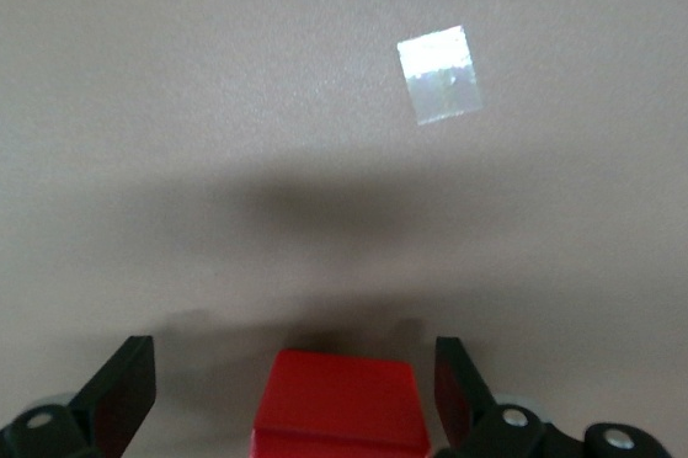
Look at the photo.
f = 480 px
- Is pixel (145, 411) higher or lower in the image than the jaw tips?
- Lower.
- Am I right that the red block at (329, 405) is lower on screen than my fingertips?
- Yes.
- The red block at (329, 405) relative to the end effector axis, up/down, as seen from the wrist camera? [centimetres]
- 0.6 cm down.
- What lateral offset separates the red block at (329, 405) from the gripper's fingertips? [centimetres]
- 1.1 cm right.
